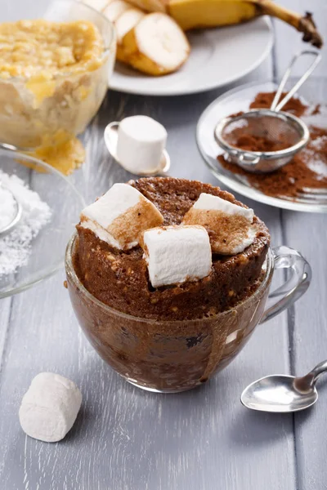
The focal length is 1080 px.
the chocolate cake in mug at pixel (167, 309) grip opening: 8.8 cm
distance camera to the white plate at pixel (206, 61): 77.0 cm
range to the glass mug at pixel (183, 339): 46.1 cm
